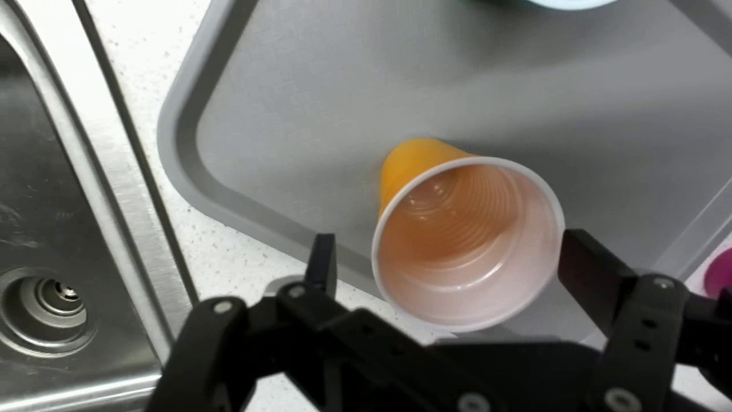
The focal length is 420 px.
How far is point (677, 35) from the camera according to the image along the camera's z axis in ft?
0.953

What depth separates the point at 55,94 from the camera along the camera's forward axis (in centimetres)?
26.6

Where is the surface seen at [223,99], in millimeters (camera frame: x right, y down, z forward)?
(-96, -67, 274)

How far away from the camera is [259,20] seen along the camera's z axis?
26.0cm

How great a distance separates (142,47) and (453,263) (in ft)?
0.771

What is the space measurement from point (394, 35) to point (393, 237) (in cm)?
13.2

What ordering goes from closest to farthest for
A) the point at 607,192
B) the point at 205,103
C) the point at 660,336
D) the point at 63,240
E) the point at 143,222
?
1. the point at 660,336
2. the point at 205,103
3. the point at 143,222
4. the point at 607,192
5. the point at 63,240

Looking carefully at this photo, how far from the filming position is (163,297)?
1.046 feet

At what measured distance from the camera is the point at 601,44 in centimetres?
28.7

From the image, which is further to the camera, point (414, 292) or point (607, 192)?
point (607, 192)

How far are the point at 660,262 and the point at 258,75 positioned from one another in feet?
1.173

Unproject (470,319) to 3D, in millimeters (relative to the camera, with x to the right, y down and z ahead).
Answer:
(52, 61, 215)

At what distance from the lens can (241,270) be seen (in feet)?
1.058

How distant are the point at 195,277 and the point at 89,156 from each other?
0.111 meters

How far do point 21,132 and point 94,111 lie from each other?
7.49 inches

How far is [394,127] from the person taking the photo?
29.3 centimetres

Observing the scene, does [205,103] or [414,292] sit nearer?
[414,292]

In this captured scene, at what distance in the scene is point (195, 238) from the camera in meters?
0.310

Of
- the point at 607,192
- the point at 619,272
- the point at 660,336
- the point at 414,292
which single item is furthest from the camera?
the point at 607,192

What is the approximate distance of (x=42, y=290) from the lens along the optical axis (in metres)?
0.485

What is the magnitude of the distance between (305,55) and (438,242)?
5.86 inches

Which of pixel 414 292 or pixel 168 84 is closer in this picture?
pixel 414 292

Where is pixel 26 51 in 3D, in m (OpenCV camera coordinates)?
(-0.212, -0.092, 0.257)
